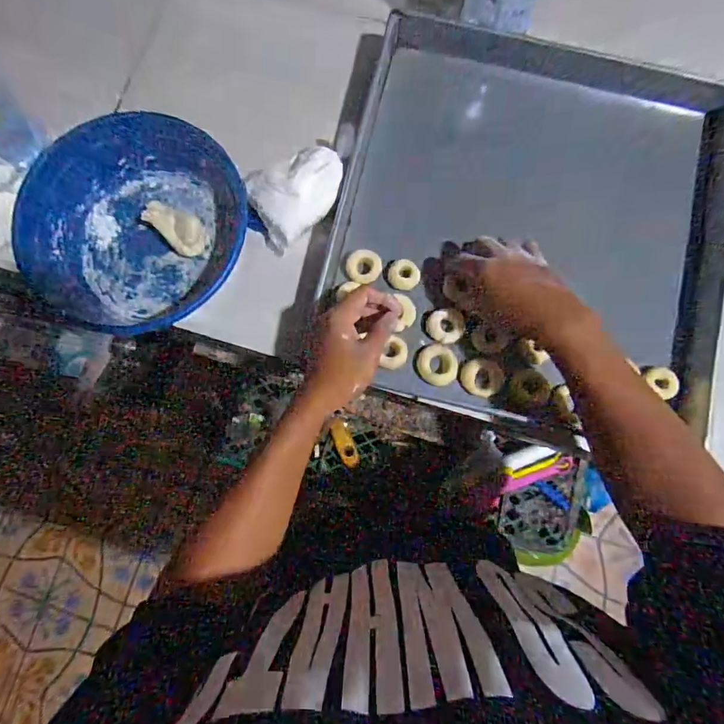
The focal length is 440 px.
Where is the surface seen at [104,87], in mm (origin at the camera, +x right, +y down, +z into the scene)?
(-391, -416, 666)

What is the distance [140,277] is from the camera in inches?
22.14

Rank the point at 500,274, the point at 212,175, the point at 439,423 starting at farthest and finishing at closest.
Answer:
the point at 439,423, the point at 212,175, the point at 500,274

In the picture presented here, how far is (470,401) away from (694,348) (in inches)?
10.32

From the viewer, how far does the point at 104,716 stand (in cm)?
25.2

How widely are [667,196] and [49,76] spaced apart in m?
0.837

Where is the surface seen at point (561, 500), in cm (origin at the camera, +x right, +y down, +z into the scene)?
(30.7, 21.3, 67.8)

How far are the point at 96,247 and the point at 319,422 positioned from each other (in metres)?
0.383

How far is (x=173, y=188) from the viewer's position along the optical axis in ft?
1.926

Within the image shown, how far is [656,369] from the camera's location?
0.526m

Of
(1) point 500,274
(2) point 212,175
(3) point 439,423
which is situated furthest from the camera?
(3) point 439,423

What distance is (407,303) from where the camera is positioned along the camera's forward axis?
547mm

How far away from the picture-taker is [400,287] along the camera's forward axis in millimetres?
552

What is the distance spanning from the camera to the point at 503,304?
20.50 inches

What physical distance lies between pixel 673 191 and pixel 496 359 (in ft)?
1.026

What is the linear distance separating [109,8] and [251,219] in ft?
1.341

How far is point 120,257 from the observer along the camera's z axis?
1.855ft

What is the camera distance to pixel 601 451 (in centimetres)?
46.1

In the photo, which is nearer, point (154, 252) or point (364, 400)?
point (154, 252)

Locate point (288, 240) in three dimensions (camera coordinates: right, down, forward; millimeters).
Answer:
(-92, -150, 545)

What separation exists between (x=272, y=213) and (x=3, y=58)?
393 mm

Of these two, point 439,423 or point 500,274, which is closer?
point 500,274

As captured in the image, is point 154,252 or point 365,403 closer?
point 154,252
